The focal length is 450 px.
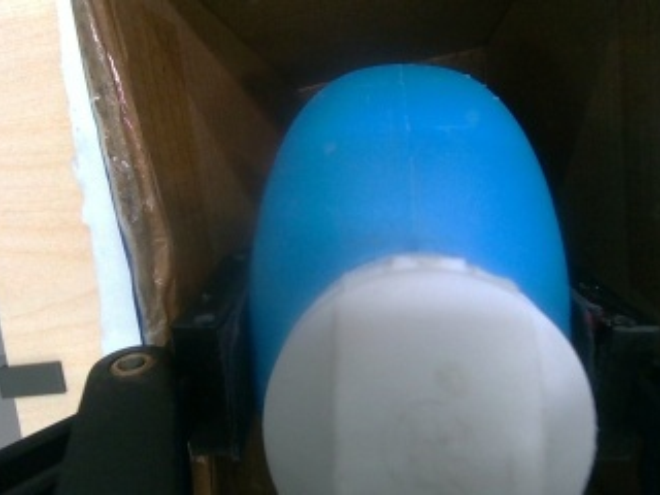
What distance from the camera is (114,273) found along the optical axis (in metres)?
0.269

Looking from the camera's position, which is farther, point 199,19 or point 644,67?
point 199,19

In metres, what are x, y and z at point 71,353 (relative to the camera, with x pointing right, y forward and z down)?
(-0.166, 0.293, 0.068)

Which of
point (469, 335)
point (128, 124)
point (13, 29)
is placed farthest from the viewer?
point (13, 29)

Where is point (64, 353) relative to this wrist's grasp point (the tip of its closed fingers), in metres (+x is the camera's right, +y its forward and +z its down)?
(-0.185, 0.181, 0.061)

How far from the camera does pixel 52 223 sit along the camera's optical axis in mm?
283

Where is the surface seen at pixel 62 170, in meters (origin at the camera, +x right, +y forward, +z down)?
(-0.162, 0.277, -0.047)

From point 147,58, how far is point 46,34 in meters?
0.241

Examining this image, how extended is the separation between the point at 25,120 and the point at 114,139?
0.256 m

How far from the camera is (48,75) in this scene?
0.271 metres

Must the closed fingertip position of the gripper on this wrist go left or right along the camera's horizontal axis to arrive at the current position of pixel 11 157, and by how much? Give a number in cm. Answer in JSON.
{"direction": "left", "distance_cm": 21.0}

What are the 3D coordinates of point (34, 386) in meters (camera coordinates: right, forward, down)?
(-0.193, 0.299, 0.091)

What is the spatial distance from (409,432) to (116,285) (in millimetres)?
258

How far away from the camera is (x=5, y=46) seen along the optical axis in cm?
27.4

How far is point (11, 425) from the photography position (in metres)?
1.085

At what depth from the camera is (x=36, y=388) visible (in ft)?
0.981

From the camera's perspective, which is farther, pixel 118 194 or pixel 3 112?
pixel 3 112

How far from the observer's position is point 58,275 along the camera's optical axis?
0.287 metres

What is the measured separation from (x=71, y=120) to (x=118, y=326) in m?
0.124

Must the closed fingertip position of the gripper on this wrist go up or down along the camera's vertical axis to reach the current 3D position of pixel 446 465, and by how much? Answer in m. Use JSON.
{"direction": "down", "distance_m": 0.016}

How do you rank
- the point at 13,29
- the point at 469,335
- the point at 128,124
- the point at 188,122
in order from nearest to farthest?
1. the point at 469,335
2. the point at 128,124
3. the point at 188,122
4. the point at 13,29

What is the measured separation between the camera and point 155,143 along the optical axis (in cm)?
8.5

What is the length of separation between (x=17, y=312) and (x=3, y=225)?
5.6 cm

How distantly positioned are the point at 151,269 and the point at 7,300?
290mm

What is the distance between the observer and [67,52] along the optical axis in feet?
0.858

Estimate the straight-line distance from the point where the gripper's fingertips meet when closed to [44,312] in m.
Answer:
0.269

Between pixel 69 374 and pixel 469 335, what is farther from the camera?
pixel 69 374
